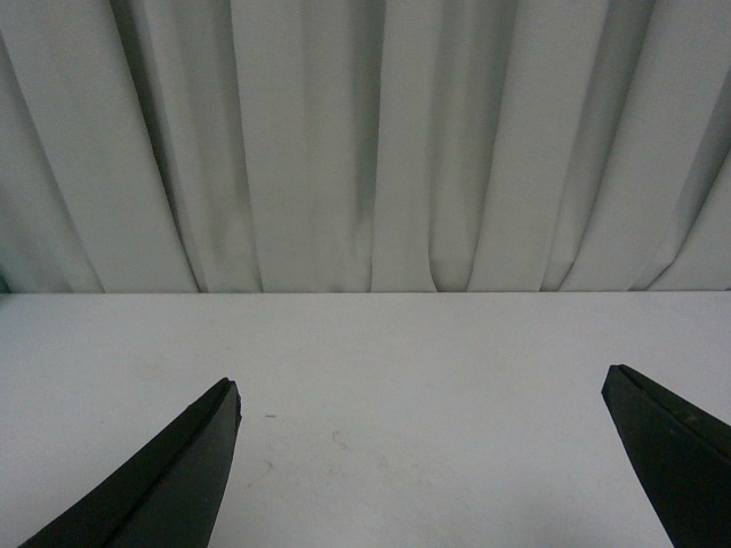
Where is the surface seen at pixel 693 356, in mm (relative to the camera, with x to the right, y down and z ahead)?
(368, 87, 506)

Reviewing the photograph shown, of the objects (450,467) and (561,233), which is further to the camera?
(561,233)

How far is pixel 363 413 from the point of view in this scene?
43.8 centimetres

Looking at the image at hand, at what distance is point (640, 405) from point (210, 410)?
0.274ft

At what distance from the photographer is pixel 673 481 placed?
0.081 metres

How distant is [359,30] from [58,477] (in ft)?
1.565

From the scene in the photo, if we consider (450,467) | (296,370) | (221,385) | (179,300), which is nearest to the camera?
(221,385)

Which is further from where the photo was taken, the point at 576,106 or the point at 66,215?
the point at 66,215

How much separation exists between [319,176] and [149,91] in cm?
19.8

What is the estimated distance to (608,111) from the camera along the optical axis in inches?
18.30

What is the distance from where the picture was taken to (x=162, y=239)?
22.45 inches

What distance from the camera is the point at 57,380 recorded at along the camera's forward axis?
0.483 meters

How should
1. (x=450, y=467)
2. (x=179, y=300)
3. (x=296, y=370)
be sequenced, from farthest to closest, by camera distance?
(x=179, y=300) → (x=296, y=370) → (x=450, y=467)

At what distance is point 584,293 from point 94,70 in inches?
24.76

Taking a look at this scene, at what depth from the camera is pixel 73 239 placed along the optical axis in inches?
22.76

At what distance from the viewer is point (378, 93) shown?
460 mm

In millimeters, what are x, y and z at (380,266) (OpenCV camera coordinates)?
(19, -17, 584)

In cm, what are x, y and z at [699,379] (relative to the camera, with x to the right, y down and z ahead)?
(35.3, 10.6, 47.7)

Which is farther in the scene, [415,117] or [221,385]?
[415,117]

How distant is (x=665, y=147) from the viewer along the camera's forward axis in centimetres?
46.4

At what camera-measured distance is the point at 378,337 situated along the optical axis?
21.27 inches

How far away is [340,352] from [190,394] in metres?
0.165

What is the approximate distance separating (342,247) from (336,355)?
13.8 centimetres
